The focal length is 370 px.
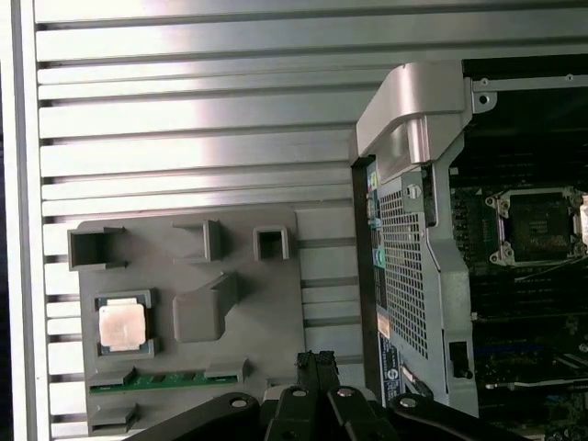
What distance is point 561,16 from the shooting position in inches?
15.05

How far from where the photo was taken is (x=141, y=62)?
0.37 meters

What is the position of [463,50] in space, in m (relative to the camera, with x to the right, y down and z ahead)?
(0.180, -0.182, 0.379)

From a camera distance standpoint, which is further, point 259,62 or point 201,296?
point 259,62

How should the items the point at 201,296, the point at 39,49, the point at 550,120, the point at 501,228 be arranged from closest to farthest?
the point at 201,296 → the point at 550,120 → the point at 501,228 → the point at 39,49

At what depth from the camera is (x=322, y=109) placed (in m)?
0.37

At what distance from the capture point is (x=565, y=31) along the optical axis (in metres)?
0.38

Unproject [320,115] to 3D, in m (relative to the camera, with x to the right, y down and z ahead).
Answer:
(0.029, -0.112, 0.374)

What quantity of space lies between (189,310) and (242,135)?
0.680 feet

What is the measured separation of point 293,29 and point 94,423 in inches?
16.86

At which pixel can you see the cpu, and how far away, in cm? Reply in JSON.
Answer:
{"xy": [122, 323], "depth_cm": 34.3}

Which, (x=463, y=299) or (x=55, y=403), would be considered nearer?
(x=463, y=299)

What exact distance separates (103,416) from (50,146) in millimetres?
270

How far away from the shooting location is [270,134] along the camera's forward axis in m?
0.37

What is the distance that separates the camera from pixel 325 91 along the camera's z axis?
0.38 m

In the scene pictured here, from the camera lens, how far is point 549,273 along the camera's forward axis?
352 mm

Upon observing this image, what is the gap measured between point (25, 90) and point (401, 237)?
1.301 ft

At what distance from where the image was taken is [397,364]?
35.1 centimetres
